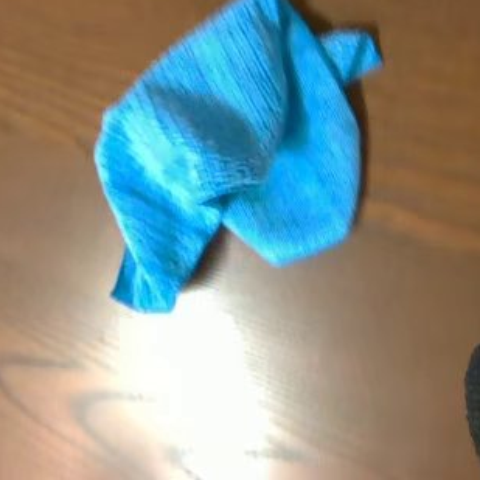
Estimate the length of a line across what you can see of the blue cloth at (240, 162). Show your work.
Actual size ≈ 16.3 cm
Endpoints: (190, 34), (281, 264)
Size in pixels = sqrt((281 - 190)^2 + (264 - 34)^2) = 247 px
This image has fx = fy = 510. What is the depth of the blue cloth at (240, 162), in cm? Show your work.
Depth = focal length * actual size / size in pixels = 510 * 16.3 / 247 = 33.7 cm
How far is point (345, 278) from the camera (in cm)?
35.0
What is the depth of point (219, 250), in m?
0.38
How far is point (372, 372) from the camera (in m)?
0.35
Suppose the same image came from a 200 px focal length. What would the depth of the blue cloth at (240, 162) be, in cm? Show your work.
Depth = focal length * actual size / size in pixels = 200 * 16.3 / 247 = 13.2 cm
